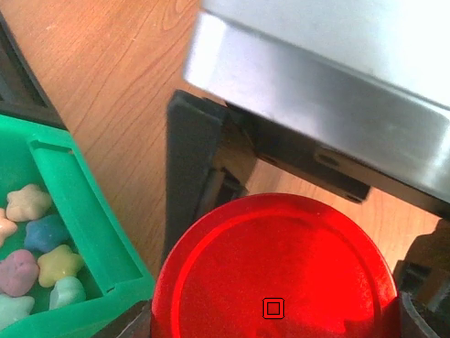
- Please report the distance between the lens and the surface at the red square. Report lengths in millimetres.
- 85 millimetres
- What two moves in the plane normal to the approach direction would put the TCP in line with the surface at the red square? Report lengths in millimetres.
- Left by 1 millimetre, up by 11 millimetres
